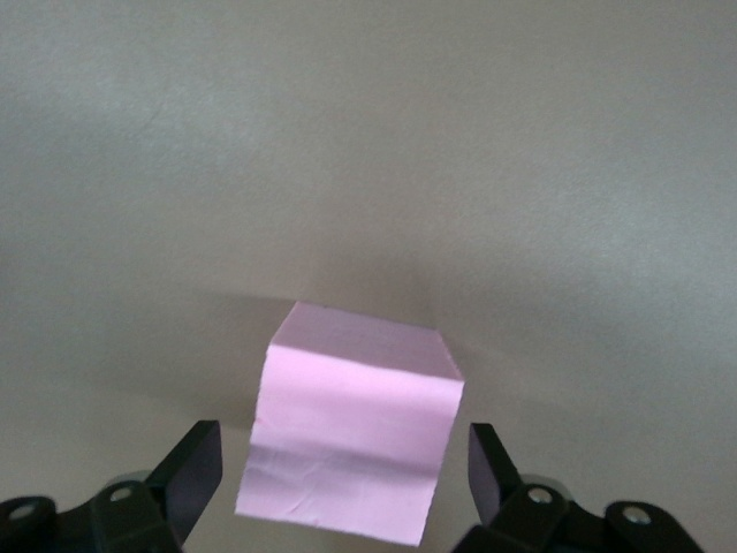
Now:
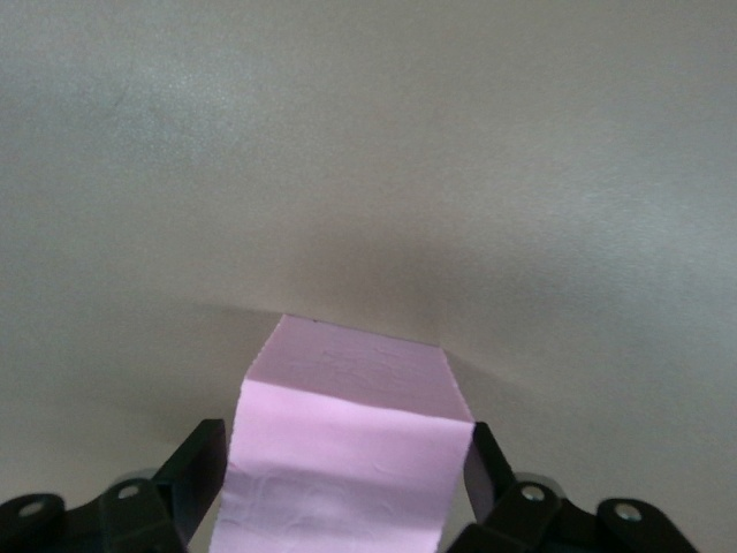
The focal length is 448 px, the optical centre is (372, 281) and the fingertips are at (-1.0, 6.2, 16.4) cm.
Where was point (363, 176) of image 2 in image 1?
[366, 178]
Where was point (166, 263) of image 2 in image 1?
[193, 256]
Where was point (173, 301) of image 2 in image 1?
[198, 290]
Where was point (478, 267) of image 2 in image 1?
[469, 257]
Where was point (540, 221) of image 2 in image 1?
[523, 217]
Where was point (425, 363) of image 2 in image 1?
[423, 341]
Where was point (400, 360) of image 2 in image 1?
[401, 337]
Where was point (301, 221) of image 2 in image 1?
[312, 218]
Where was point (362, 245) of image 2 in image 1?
[366, 239]
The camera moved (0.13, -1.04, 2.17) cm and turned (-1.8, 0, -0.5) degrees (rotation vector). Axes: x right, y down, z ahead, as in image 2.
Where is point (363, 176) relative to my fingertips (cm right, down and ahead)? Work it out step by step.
Same point in image 1: (366, 178)
Lens distortion: small, but the parallax is too slight for a reliable depth
Estimated depth ≈ 16.0 cm
Right of the camera = (x − centre x) × depth / focal length = (363 − 372) × 16.0 / 448 = -0.3 cm
Down from the camera = (y − centre y) × depth / focal length = (176 − 281) × 16.0 / 448 = -3.8 cm
From the fingertips = (right, down, depth) − fingertips = (-0.3, -3.8, 16.0) − (-1.0, 6.2, 16.4) = (0.7, -10.0, -0.4) cm
Between the fingers? no
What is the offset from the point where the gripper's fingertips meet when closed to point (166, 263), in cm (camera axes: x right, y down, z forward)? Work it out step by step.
Same point in image 1: (193, 256)
Lens distortion: small
Without the rotation = (193, 256) rotated by (1.8, 0, 0.5) degrees = (193, 240)
Shift in x = 193 − 166 = 27 px
Pixels from centre = 193 − 372 = -179 px
Depth = (focal length × move right − pixels from centre × move ahead) / shift = (448 × 0.13 − (-179) × 2.17) / 27 = (58.24 − (-388.43)) / 27 = 446.67 / 27 = 16.5 cm
Right of the camera = (x − centre x) × depth / focal length = (166 − 372) × 16.5 / 448 = -7.6 cm
Down from the camera = (y − centre y) × depth / focal length = (263 − 281) × 16.5 / 448 = -0.7 cm
From the fingertips = (right, down, depth) − fingertips = (-7.6, -0.7, 16.5) − (-1.0, 6.2, 16.4) = (-6.6, -6.9, 0.1) cm
Between the fingers? no
